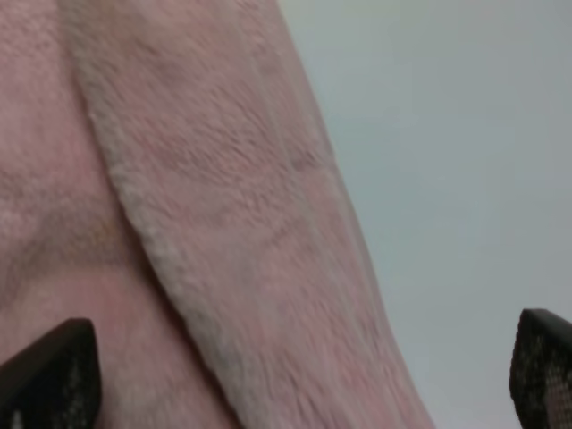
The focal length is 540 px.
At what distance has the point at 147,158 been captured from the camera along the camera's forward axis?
141mm

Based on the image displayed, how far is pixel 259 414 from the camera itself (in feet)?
0.416

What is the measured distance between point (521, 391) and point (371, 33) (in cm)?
15.6

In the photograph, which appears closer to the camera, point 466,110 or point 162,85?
point 162,85

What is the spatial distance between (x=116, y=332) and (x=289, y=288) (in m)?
0.047

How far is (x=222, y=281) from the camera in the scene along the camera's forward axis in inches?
5.33

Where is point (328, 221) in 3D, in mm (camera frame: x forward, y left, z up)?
(191, -14, -2)

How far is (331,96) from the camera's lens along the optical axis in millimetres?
210

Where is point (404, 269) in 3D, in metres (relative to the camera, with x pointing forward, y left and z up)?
(0.211, -0.045, -0.021)

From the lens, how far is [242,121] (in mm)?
156

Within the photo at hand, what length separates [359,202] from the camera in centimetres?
20.8

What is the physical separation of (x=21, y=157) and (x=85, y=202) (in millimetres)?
20

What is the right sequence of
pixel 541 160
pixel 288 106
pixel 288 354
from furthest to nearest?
1. pixel 541 160
2. pixel 288 106
3. pixel 288 354

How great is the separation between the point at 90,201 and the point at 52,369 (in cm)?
6.5

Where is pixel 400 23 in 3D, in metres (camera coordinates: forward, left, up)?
(0.227, -0.047, 0.080)

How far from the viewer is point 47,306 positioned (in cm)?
14.3

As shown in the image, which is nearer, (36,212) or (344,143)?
(36,212)

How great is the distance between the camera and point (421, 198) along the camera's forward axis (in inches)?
8.60

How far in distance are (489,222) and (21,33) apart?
18.5 cm

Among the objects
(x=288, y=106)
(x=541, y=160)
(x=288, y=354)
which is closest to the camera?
(x=288, y=354)

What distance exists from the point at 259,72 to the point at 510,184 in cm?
12.4

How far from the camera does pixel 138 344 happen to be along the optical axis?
14.4 cm

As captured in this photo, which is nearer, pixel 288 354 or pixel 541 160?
pixel 288 354
